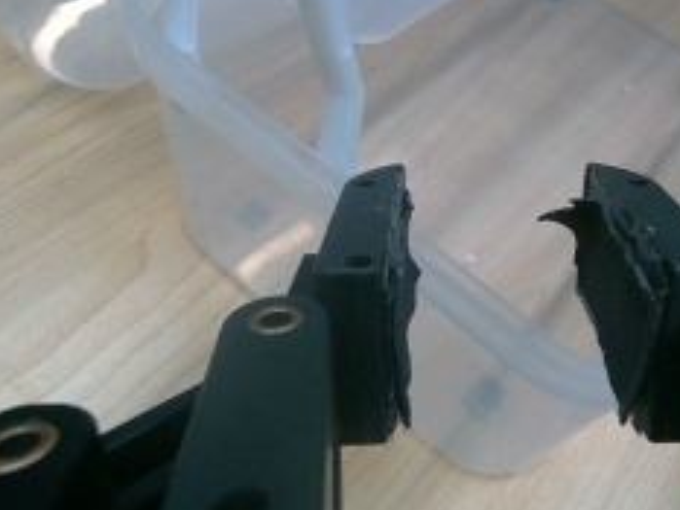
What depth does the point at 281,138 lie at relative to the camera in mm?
161

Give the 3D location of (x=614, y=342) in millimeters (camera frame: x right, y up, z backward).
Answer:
(41, -13, -91)

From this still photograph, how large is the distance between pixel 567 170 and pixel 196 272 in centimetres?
18.1

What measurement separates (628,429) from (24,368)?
217 millimetres

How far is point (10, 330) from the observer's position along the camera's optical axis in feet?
0.784

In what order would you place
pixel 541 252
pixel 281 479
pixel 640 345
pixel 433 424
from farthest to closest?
pixel 541 252 → pixel 433 424 → pixel 640 345 → pixel 281 479

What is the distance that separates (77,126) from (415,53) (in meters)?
0.167

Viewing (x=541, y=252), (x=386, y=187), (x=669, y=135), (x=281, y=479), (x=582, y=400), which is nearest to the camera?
(x=281, y=479)

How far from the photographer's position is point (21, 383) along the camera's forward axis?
230mm

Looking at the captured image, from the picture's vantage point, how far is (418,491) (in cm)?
21.8

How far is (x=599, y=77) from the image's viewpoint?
0.345 meters

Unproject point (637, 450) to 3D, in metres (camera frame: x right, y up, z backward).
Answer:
(0.114, -0.075, -0.229)

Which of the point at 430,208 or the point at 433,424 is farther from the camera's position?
the point at 430,208

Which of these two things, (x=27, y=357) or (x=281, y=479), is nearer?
(x=281, y=479)

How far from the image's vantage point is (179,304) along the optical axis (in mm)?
249

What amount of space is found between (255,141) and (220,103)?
0.014 metres

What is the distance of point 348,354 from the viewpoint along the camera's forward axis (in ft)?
0.274

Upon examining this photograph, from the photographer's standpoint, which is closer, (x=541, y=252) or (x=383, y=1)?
(x=383, y=1)

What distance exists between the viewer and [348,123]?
157 millimetres

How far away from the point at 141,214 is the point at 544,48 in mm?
238

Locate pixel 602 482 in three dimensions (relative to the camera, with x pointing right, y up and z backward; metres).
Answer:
(0.096, -0.084, -0.223)

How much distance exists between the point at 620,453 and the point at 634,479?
0.034 feet

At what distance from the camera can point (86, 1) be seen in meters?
0.226
